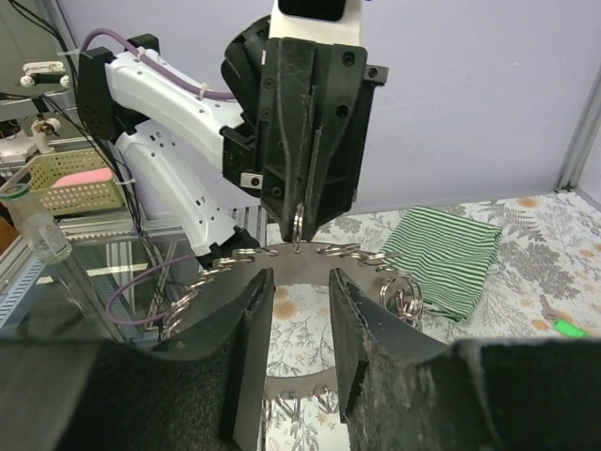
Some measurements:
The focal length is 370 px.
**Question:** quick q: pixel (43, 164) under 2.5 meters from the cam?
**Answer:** Yes.

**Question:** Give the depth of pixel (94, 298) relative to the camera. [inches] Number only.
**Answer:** 27.1

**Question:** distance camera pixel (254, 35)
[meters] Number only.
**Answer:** 0.277

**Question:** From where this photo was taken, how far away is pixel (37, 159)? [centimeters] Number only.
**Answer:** 103.5

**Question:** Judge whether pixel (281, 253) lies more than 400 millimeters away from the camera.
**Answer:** No.

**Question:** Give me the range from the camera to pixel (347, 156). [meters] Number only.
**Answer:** 0.223

